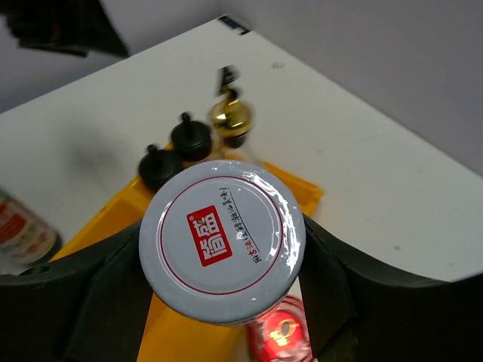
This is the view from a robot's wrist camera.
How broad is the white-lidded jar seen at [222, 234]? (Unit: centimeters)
5.9 cm.

